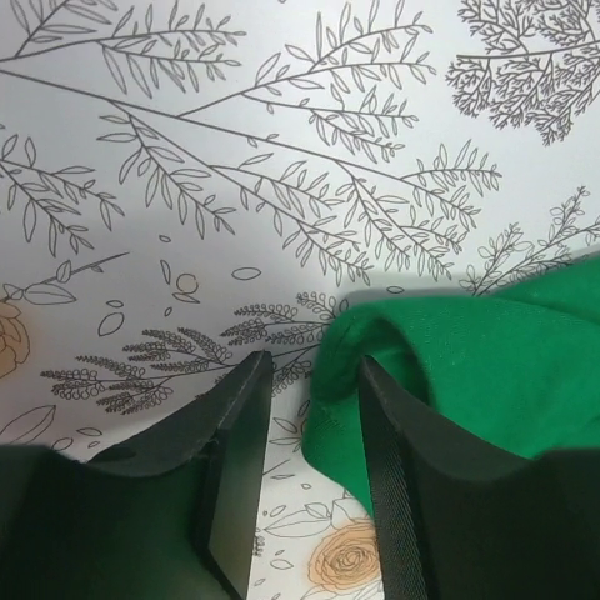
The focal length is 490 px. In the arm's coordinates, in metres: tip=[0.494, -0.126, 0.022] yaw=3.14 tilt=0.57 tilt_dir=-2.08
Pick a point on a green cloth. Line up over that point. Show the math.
Green cloth: at (595, 353)
Spot straight below the gripper: (305, 355)
Gap right in the picture ≈ 0.101 m
Gap up in the picture ≈ -0.007 m
Picture right, in the arm's axes = (cos(yaw), sin(yaw)) = (cos(3.14), sin(3.14)) = (-1.000, 0.002)
Picture up, in the arm's axes = (-sin(yaw), cos(yaw)) = (-0.002, -1.000)
Move = gap right · picture right + gap up · picture up = 0.101 · (-1.000, 0.002) + (-0.007) · (-0.002, -1.000) = (-0.101, 0.007) m
New position = tip + move = (0.494, -0.126) + (-0.101, 0.007) = (0.393, -0.119) m
Distance to move = √((-0.101)² + 0.007²) = 0.101 m
Lined up already (within 0.02 m)? 0.101 ≥ 0.02, so no
